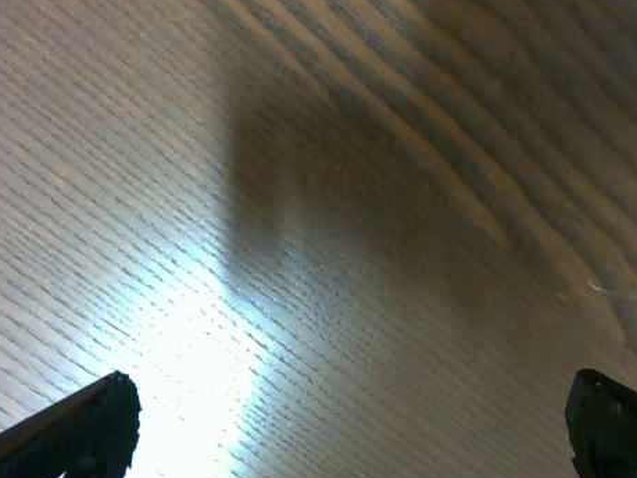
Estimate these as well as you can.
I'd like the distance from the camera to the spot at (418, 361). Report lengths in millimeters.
around 166 millimeters
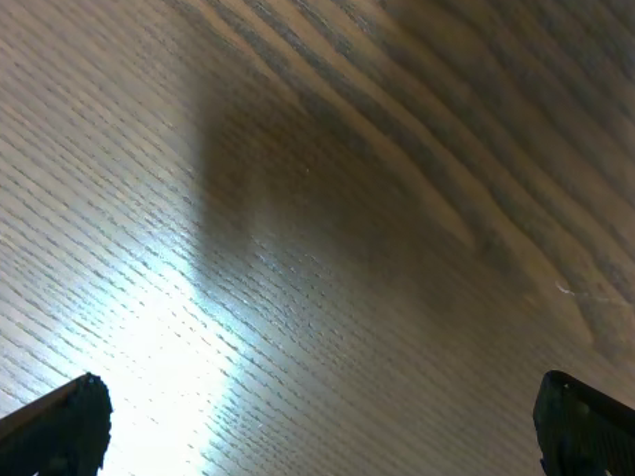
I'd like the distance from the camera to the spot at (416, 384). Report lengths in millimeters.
around 170 millimeters
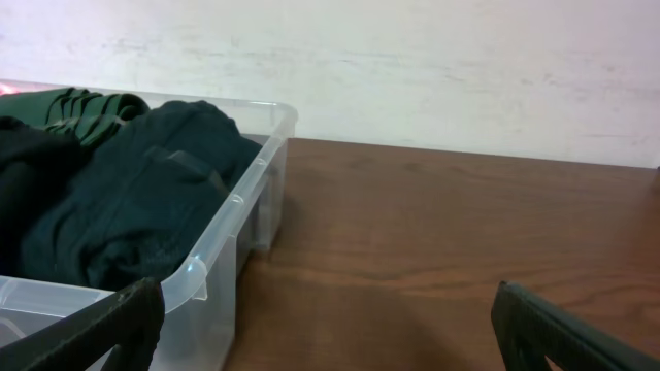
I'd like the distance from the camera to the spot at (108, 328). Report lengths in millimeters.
around 73 millimeters
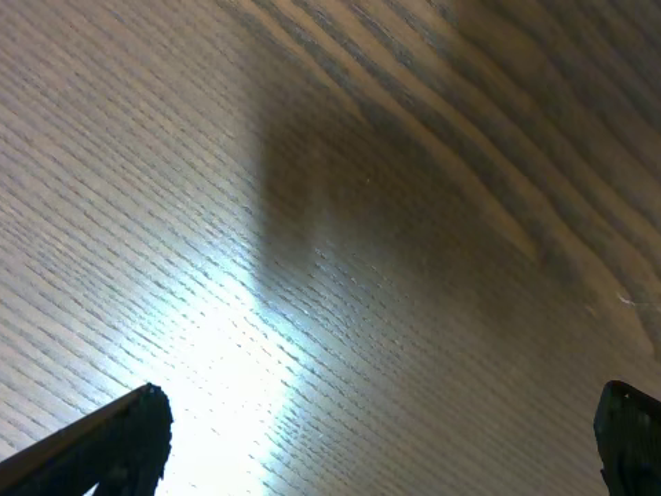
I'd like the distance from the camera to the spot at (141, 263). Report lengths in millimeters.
around 160 millimeters
